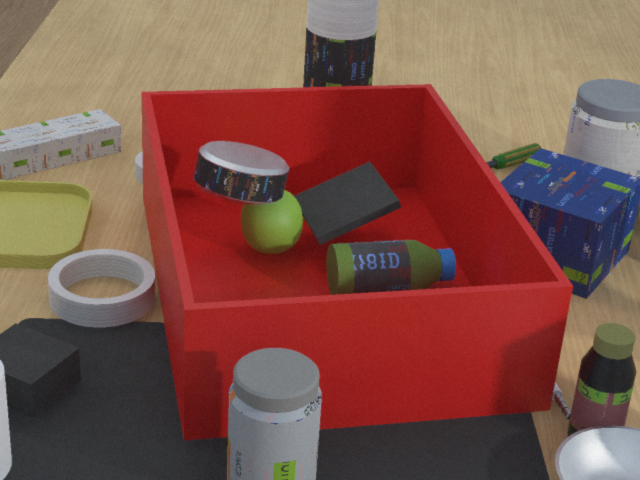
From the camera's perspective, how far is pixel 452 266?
1150 mm

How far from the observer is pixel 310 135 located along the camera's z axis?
1.297 m

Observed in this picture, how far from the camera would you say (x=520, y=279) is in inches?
41.49

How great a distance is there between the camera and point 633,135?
1243 millimetres

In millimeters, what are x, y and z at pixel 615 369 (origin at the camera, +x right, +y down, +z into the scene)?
(224, 98, 947)

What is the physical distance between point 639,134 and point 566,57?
1.680ft

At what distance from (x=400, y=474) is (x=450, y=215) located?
1.180 feet

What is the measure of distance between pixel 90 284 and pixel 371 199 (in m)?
0.275

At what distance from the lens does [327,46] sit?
132.9 centimetres

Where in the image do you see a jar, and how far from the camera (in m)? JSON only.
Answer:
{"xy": [274, 417], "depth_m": 0.851}

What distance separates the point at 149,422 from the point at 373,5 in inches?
21.70

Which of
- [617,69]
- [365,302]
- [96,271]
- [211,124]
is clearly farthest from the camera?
[617,69]

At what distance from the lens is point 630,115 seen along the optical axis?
1235 mm

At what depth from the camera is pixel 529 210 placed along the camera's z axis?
1.177 meters

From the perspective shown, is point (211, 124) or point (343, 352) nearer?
point (343, 352)

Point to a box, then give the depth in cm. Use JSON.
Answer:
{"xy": [577, 213], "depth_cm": 115.4}

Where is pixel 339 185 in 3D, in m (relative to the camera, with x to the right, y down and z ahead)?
(0.019, -0.053, 1.226)

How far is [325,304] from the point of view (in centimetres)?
92.8

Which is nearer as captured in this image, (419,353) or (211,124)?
(419,353)
